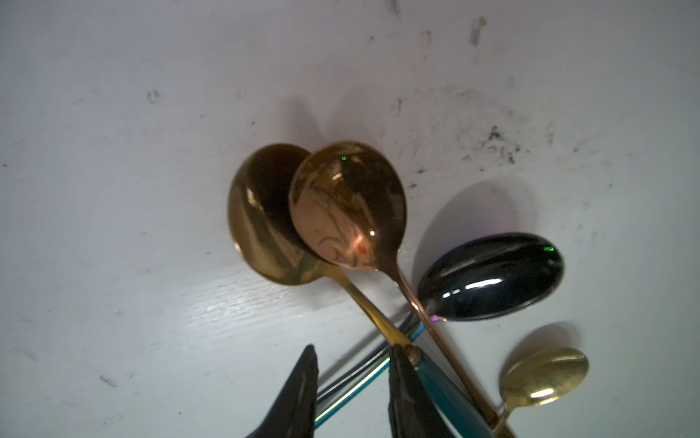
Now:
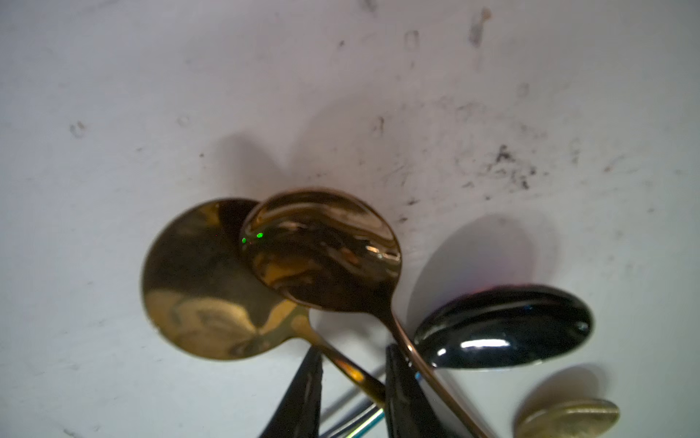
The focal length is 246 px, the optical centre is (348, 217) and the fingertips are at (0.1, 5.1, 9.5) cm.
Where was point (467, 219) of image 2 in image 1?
[464, 186]
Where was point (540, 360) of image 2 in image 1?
[521, 304]
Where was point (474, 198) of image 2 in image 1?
[471, 169]
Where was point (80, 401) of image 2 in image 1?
[120, 347]
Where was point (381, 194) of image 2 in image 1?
[396, 163]
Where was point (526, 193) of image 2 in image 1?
[512, 167]
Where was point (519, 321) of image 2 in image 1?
[503, 265]
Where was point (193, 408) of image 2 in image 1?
[221, 356]
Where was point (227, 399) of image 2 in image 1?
[252, 348]
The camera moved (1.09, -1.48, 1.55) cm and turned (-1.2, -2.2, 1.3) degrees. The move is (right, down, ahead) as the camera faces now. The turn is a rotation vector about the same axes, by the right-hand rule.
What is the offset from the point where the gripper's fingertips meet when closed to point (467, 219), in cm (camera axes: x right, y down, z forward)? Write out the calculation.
Match in image 1: (464, 186)
Lens distortion: small
Corrected for the turn = (464, 186) rotated by (1.2, 2.2, -1.3) degrees = (475, 177)
Shift in y = 177 - 219 = -42 px
Pixels from centre = 177 - 217 = -40 px
Depth = (focal length × move down - pixels from centre × move ahead) / shift = (246 × (-1.48) - (-40) × 1.55) / (-42) = (-364.08 - (-62)) / (-42) = -302.08 / (-42) = 7.2 cm
Right of the camera = (x - centre x) × depth / focal length = (467 - 348) × 7.2 / 246 = 3.5 cm
Down from the camera = (y - centre y) × depth / focal length = (219 - 217) × 7.2 / 246 = 0.1 cm
From the fingertips = (right, down, depth) - fingertips = (3.5, 0.1, 7.2) - (0.1, 5.1, 9.5) = (3.4, -5.0, -2.3) cm
If I closed now, would that point be between the fingertips? no
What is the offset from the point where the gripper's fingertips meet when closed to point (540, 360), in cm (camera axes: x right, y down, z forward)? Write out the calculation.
Match in image 1: (521, 304)
Lens distortion: small
Corrected for the turn = (521, 304) rotated by (1.2, 2.2, -1.3) degrees = (536, 297)
Shift in y = 297 - 360 = -63 px
Pixels from centre = 297 - 217 = 80 px
Depth = (focal length × move down - pixels from centre × move ahead) / shift = (246 × (-1.48) - 80 × 1.55) / (-63) = (-364.08 - 124) / (-63) = -488.08 / (-63) = 7.7 cm
Right of the camera ≈ 6.1 cm
Down from the camera ≈ 4.2 cm
From the fingertips = (right, down, depth) - fingertips = (6.1, 4.2, 7.7) - (0.1, 5.1, 9.5) = (6.0, -0.9, -1.8) cm
If I closed now, would that point be between the fingertips? no
